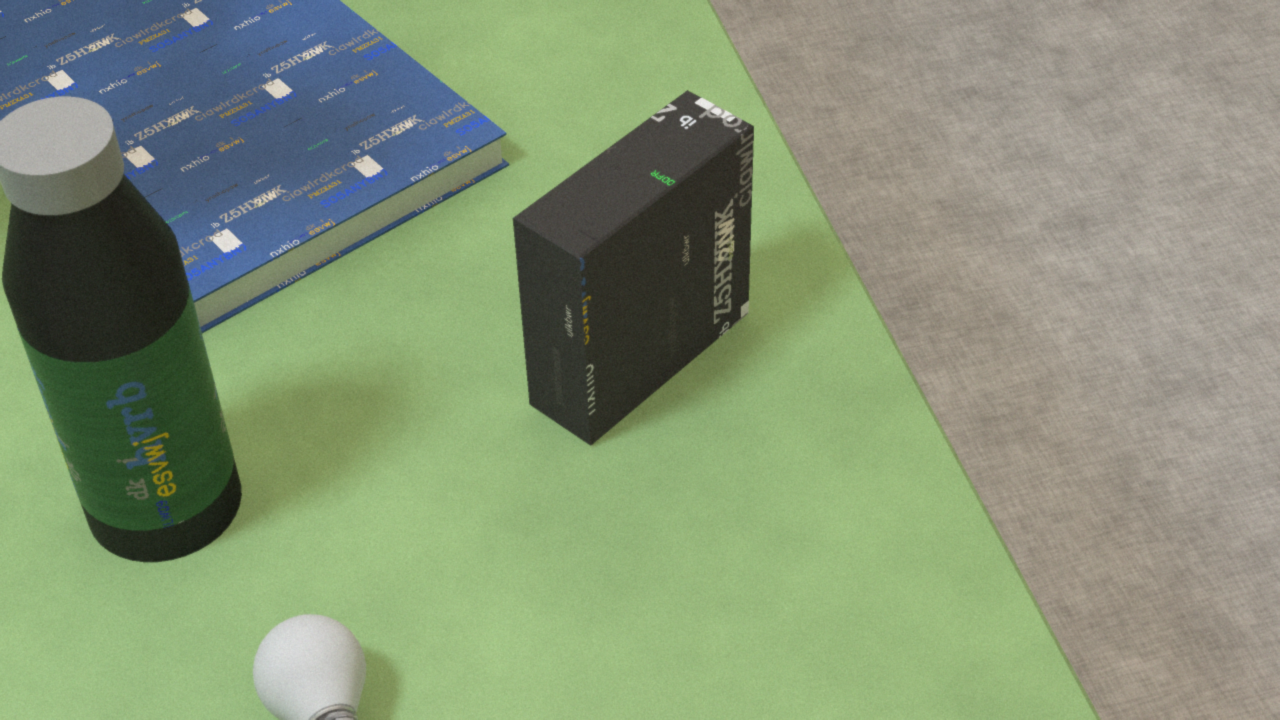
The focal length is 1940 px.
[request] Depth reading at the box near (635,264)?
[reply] 56.0cm
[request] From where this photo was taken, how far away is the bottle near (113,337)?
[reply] 50.0cm
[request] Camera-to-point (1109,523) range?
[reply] 149.9cm
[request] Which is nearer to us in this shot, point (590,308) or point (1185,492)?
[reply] point (590,308)
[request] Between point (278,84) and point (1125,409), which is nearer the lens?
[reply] point (278,84)
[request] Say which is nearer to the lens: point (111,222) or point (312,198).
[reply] point (111,222)
